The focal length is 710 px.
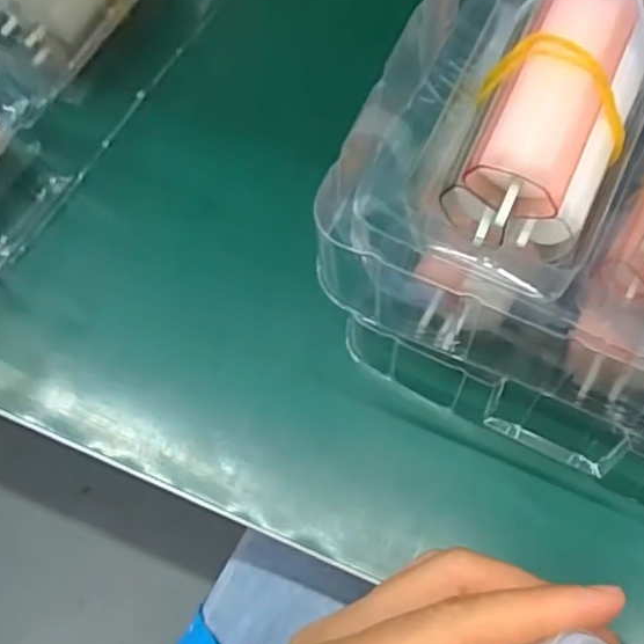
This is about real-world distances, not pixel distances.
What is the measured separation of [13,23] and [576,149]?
0.23m

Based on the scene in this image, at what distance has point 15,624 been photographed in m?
0.95

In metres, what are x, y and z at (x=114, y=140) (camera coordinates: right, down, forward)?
(-0.075, -0.065, 0.305)

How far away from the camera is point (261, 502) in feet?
0.80

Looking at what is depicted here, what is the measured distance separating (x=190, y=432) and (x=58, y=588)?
2.696 feet

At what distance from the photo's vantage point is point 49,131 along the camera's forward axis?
0.30 metres

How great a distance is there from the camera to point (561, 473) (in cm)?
23.3

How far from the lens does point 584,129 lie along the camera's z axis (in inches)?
6.63

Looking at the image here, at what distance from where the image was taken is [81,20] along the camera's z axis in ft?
0.98

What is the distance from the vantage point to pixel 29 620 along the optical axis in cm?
95.5

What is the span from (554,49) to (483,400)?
0.11 meters

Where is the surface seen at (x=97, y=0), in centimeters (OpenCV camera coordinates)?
(-7.7, -11.3, 30.1)

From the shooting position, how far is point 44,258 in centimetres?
29.1

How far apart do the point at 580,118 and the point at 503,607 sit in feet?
0.38

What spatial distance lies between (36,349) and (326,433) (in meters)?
0.11

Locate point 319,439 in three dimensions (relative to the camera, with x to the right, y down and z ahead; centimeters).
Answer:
(0.0, 4.4, 25.7)

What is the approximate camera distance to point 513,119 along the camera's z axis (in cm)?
16.8

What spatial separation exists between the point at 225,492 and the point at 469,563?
9.8cm
